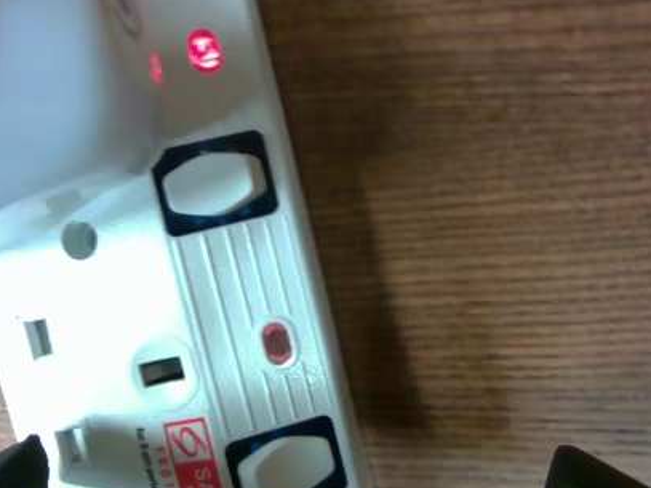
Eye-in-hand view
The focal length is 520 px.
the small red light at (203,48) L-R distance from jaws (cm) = left: 1.6
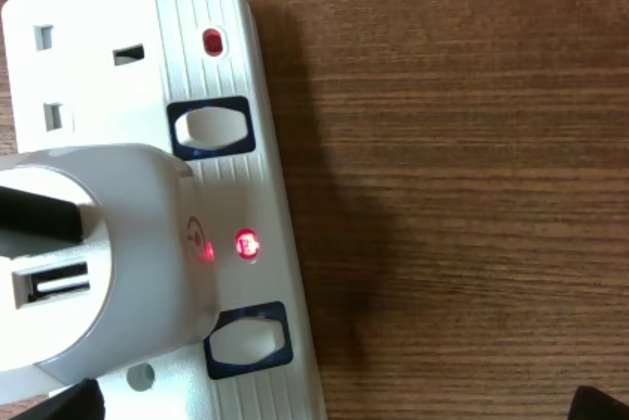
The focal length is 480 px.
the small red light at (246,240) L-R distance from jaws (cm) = left: 2.2
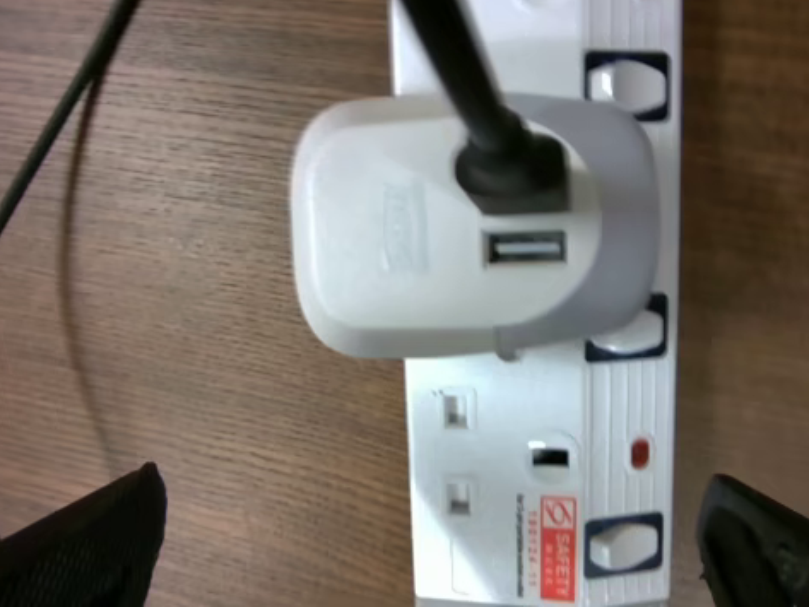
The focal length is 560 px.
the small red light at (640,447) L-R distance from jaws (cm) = right: 4.9
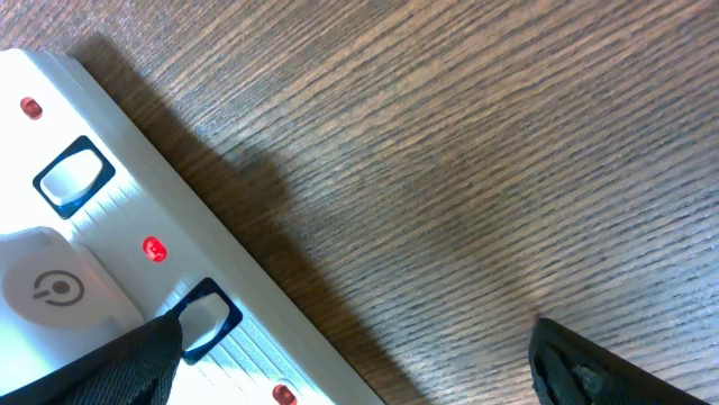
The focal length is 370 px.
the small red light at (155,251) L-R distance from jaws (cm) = left: 5.4
